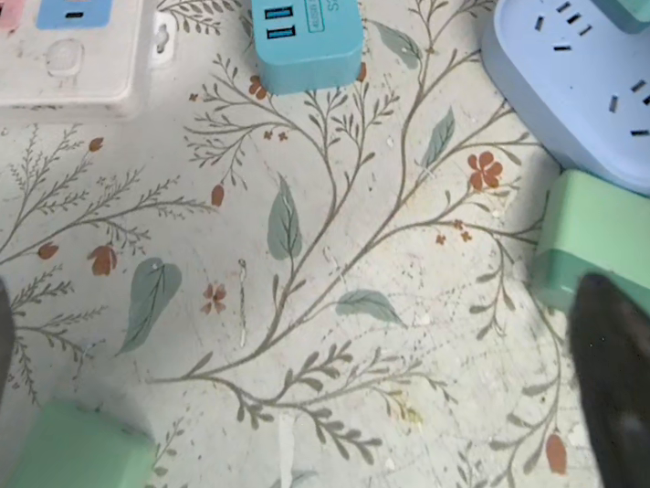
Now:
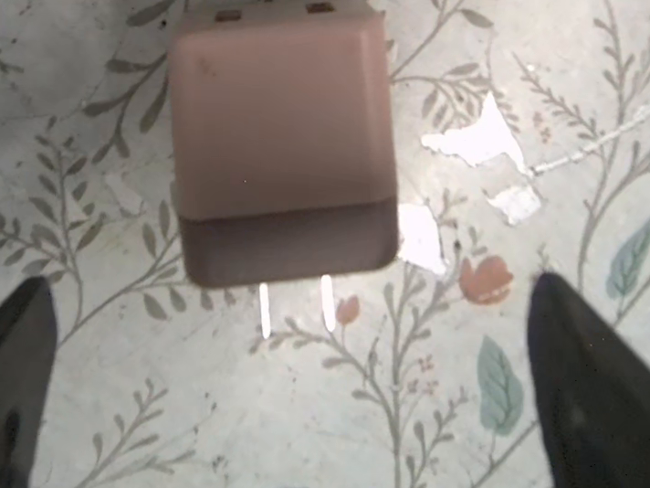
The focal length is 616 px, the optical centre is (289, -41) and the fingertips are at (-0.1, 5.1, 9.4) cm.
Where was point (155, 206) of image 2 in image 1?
out of view
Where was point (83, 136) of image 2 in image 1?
[487, 463]
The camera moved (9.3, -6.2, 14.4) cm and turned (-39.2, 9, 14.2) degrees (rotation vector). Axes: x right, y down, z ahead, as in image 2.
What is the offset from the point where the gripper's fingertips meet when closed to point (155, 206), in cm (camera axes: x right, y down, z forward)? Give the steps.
Match in image 1: out of view, so can't triangulate
Depth: about 13.7 cm
Right of the camera: about -3.0 cm
Down from the camera: about 5.1 cm
From the fingertips = (right, down, depth) - fingertips = (-3.0, 5.1, 13.7) - (-0.1, 5.1, 9.4) = (-2.9, 0.0, 4.3) cm
Between the fingers? no
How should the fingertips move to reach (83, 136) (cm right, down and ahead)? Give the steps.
Match in image 1: (487, 463)
Lens distortion: small
Without the rotation = (487, 463) rotated by (39.2, -9, -14.2) degrees = (396, -79)
Shift in x = 396 - 83 = 313 px
Pixels from centre = 396 - 289 = 107 px
Depth = (focal length * move right - pixels from centre * move ahead) / shift = (616 * 9.3 - 107 * 14.4) / 313 = (5728.8 - 1540.8) / 313 = 4188 / 313 = 13.4 cm
Right of the camera: about -4.5 cm
Down from the camera: about 3.6 cm
From the fingertips = (right, down, depth) - fingertips = (-4.5, 3.6, 13.4) - (-0.1, 5.1, 9.4) = (-4.4, -1.5, 4.0) cm
Between the fingers? no
